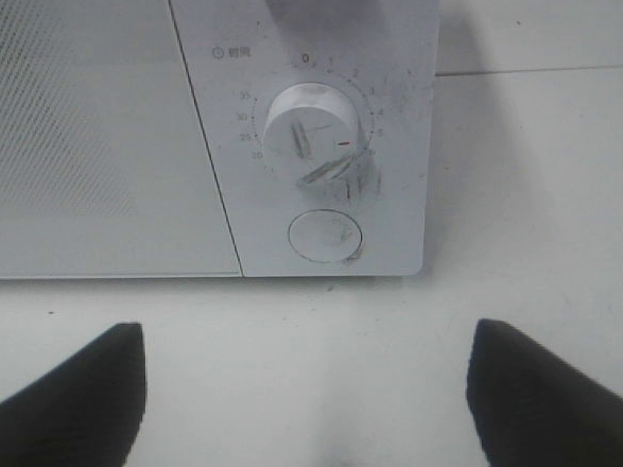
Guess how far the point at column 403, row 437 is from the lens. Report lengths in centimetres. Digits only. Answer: 22.8
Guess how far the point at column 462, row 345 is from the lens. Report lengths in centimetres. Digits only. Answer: 25.8
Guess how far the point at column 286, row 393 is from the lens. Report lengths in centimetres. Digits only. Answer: 25.2
